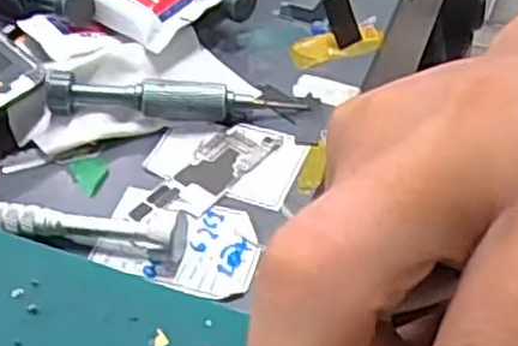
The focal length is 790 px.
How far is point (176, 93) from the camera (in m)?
0.327
